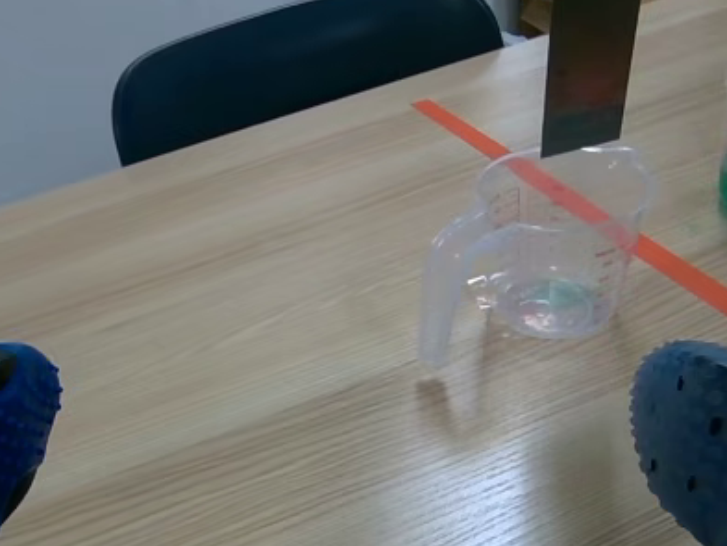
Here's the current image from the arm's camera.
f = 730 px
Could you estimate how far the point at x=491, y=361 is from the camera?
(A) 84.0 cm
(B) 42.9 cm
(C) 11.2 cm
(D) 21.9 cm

(B) 42.9 cm

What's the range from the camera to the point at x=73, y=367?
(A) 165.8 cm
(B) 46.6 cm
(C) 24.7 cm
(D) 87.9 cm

(B) 46.6 cm

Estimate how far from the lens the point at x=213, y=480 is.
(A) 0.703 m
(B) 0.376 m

(B) 0.376 m

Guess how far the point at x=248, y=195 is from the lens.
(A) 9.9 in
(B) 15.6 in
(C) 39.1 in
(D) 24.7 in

(D) 24.7 in

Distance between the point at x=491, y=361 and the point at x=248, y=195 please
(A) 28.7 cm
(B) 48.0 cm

(A) 28.7 cm

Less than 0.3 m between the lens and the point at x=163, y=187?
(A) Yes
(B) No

(B) No

